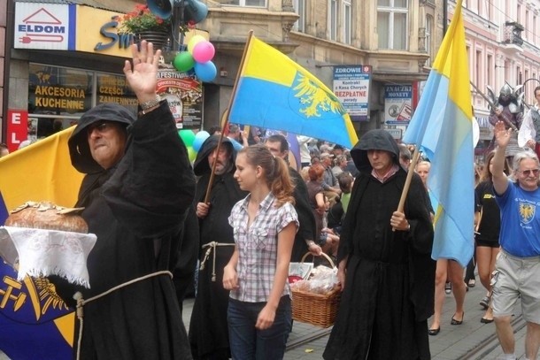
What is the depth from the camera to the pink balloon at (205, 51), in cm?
1043.8
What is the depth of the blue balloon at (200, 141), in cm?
963.3
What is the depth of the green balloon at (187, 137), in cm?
974.2
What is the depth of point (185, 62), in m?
9.883
